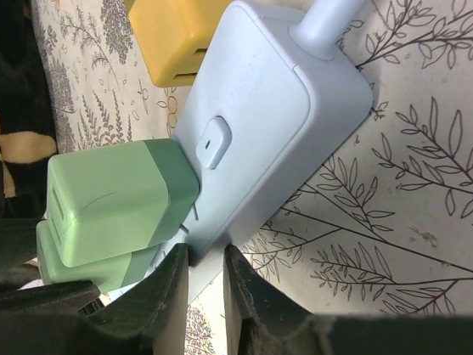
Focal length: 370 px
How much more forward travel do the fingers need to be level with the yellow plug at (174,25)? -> about 47 mm
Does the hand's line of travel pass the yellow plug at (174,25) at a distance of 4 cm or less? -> no
